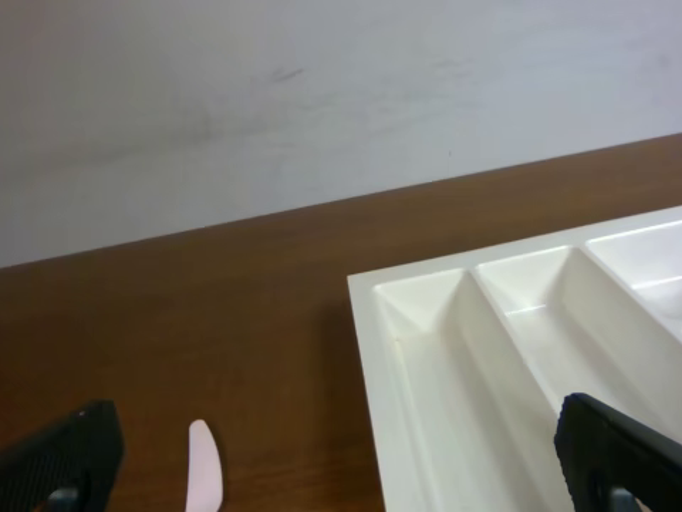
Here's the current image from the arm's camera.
The spot at (452, 468) has a depth from the camera of 10 inches.
The camera is separated from the spot at (354, 188) by 24 inches.
The estimated depth of the spot at (475, 101) from the camera is 22 inches.
The spot at (130, 228) lies at roughly 25 inches from the camera.
From the lens, the spot at (529, 447) is about 10 inches away.
Of the spot at (324, 343) and the spot at (679, 151), the one farther from the camera is the spot at (679, 151).
The spot at (324, 343) and the spot at (354, 188) sit about 11 inches from each other.
